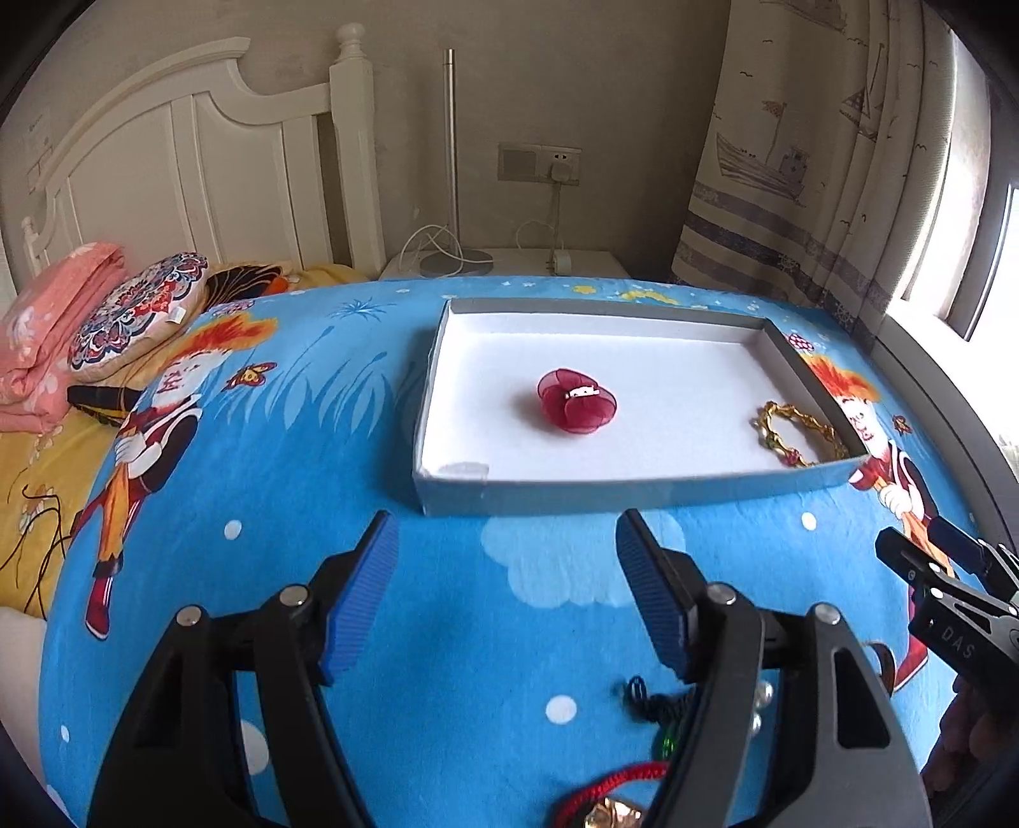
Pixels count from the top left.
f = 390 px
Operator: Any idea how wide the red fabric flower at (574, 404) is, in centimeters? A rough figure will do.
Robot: ~5 centimeters
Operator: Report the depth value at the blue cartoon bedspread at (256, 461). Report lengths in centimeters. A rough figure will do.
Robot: ~21 centimeters
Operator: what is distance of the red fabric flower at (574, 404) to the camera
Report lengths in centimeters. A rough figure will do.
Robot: ~22 centimeters
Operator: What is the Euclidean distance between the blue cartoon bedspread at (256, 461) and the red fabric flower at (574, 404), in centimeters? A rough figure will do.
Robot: ~20 centimeters
